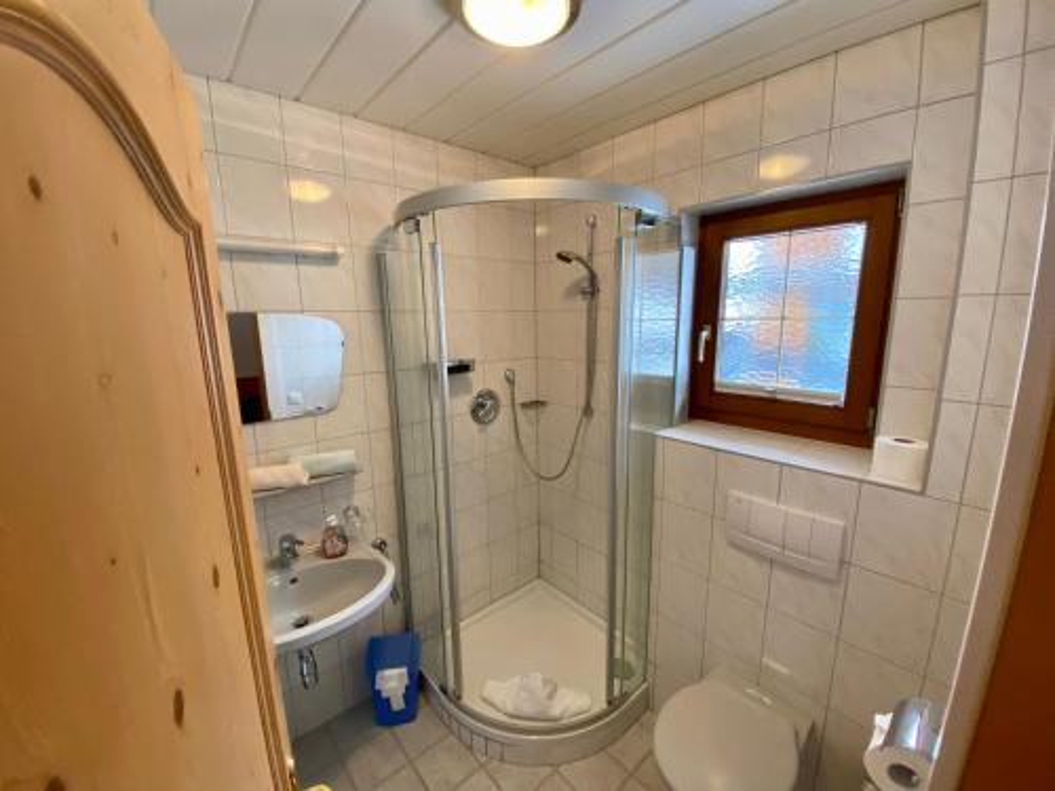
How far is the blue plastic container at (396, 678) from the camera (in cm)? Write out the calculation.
Edges: (392, 633), (392, 727)
Real size ~ 39.3 cm
Apparent size = 727 - 633 = 94 px
Focal length ~ 430 px
Distance from the camera = focal length * real size / apparent size = 430 * 39.3 / 94 = 179.8 cm
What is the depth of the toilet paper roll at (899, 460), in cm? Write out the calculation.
Edges: (871, 457), (926, 467)
Real size ~ 15.7 cm
Apparent size = sqrt((926 - 871)**2 + (467 - 457)**2) = 56 px
Distance from the camera = focal length * real size / apparent size = 430 * 15.7 / 56 = 120.6 cm
